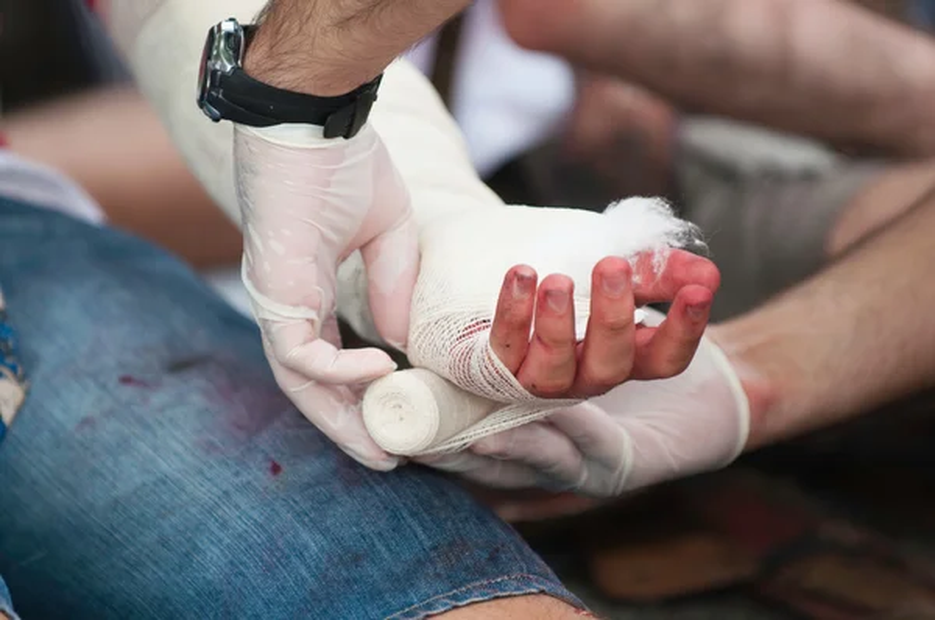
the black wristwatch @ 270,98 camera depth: 0.737m
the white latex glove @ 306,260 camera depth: 0.756m
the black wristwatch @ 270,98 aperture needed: 0.045m
